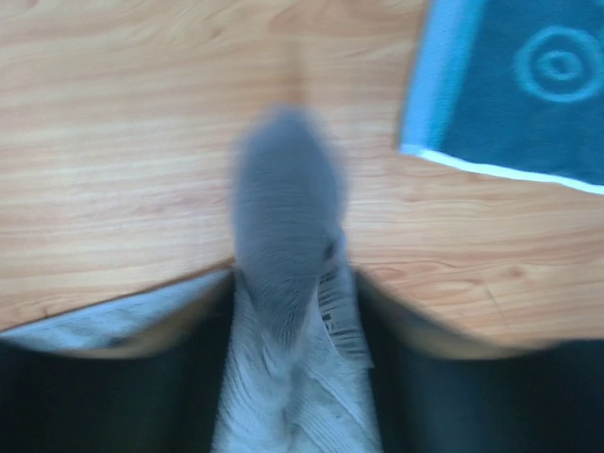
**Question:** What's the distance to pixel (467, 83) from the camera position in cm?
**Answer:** 19.7 cm

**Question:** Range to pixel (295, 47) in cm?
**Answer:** 18.9 cm

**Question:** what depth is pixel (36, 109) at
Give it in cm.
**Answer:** 19.5 cm

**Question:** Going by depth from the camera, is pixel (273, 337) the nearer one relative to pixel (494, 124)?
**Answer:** No

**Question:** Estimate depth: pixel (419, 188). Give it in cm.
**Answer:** 22.4 cm

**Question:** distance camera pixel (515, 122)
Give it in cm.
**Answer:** 20.7 cm

